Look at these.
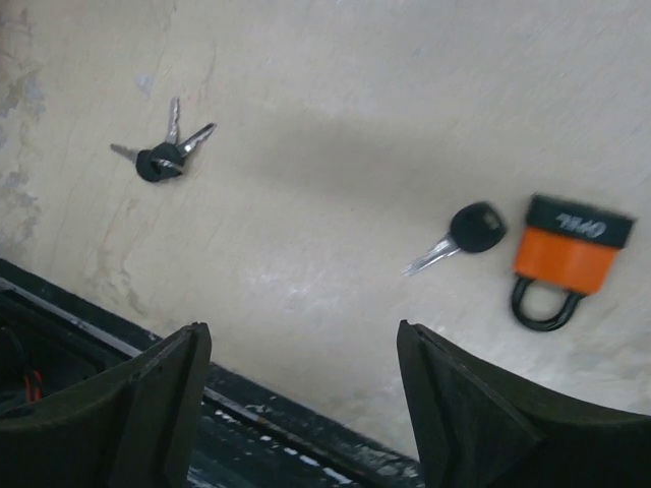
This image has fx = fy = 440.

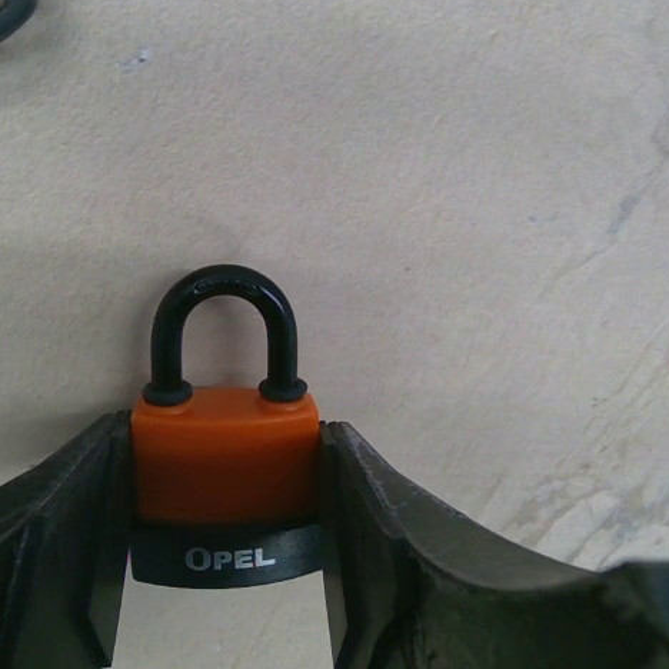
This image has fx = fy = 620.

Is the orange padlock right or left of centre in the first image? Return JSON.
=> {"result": "right"}
